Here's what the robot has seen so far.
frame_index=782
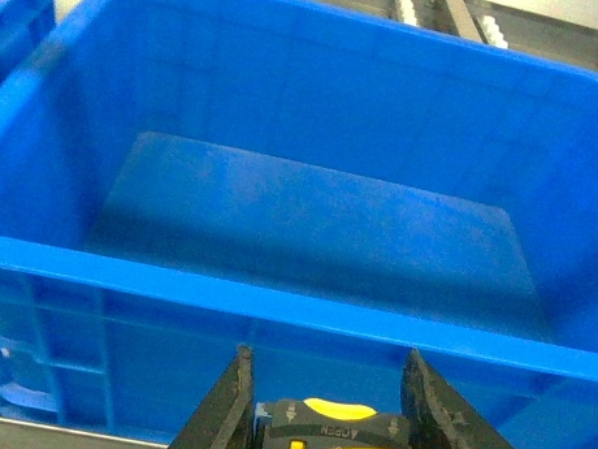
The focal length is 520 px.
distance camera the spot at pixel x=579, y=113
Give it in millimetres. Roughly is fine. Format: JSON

{"answer_mm": 477}

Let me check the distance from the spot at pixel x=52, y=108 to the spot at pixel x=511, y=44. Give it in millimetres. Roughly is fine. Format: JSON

{"answer_mm": 963}

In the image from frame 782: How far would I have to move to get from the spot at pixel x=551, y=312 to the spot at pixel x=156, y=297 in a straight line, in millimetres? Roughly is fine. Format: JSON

{"answer_mm": 390}

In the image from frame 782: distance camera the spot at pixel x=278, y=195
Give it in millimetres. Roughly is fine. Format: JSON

{"answer_mm": 499}

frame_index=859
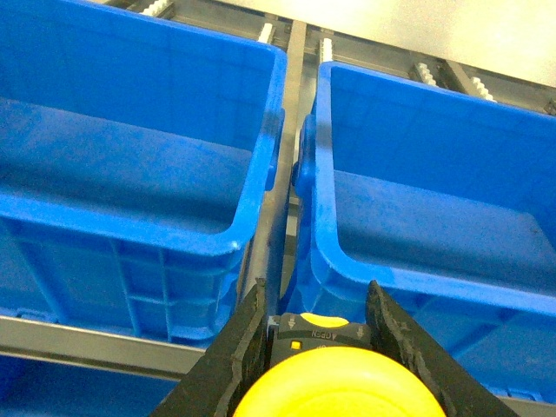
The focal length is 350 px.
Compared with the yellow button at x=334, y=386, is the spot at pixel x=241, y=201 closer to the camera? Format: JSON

{"answer": false}

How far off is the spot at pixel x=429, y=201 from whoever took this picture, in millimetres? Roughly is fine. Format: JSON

{"answer_mm": 540}

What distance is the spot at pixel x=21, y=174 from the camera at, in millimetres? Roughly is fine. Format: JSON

{"answer_mm": 422}

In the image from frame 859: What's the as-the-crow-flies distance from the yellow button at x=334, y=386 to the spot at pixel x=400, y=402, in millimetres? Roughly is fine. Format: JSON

{"answer_mm": 15}

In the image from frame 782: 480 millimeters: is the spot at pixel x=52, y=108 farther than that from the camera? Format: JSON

{"answer": false}

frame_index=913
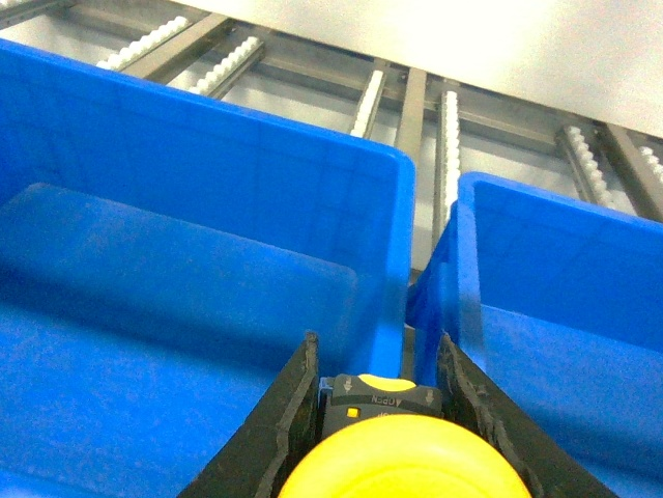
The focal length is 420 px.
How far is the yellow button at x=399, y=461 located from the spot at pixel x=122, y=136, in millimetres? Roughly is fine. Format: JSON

{"answer_mm": 434}

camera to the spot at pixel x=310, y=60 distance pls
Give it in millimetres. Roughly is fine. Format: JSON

{"answer_mm": 931}

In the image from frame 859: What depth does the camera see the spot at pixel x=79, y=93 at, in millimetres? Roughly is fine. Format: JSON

{"answer_mm": 478}

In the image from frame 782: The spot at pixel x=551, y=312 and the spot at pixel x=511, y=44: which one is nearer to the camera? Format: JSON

{"answer": "spot at pixel x=551, y=312"}

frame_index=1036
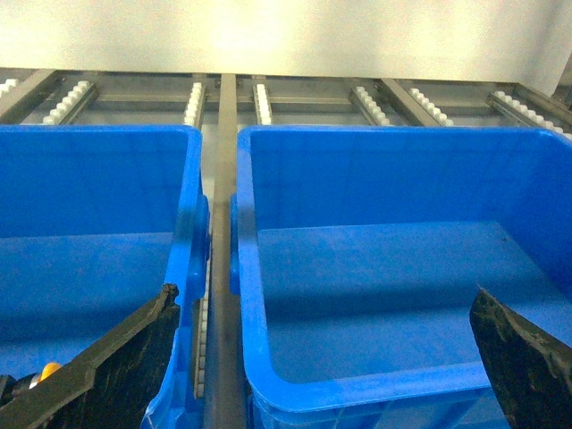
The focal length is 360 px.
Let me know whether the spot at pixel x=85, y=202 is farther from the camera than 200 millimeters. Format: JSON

{"answer": true}

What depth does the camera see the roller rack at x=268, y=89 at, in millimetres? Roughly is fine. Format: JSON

{"answer_mm": 991}

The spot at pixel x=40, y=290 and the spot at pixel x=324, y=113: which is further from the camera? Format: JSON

{"answer": "spot at pixel x=324, y=113"}

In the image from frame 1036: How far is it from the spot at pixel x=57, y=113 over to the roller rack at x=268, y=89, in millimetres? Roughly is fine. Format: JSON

{"answer_mm": 507}

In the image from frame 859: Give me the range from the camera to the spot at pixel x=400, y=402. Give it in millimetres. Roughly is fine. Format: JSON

{"answer_mm": 69}

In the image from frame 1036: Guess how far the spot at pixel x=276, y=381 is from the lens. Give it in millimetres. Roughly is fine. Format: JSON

{"answer_mm": 191}

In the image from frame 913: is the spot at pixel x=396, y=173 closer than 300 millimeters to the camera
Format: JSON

{"answer": false}

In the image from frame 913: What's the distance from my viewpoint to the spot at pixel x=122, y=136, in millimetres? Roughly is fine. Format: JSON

{"answer_mm": 406}

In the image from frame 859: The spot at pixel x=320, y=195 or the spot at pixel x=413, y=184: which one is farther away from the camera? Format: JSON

{"answer": "spot at pixel x=413, y=184"}

